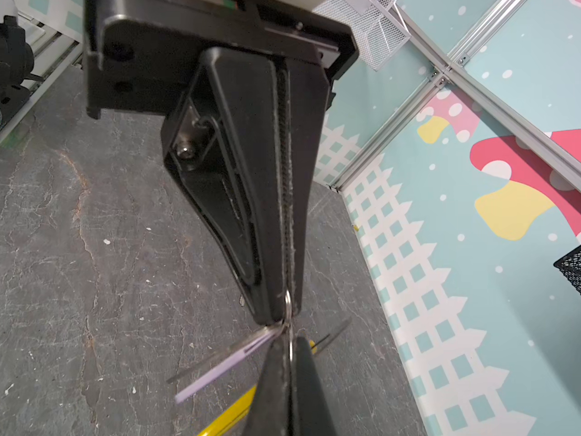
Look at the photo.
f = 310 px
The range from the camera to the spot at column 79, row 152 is 45.5cm.
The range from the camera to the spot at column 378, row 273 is 78.2cm.
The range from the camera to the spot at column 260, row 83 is 9.2cm.
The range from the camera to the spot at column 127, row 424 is 31.9cm.
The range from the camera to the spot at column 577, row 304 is 47.6cm.
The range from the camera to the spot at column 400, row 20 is 54.7cm.
